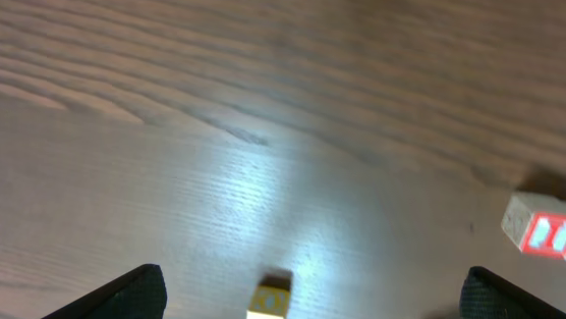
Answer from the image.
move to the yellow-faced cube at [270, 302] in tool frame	32 millimetres left, 149 millimetres down and 125 millimetres forward.
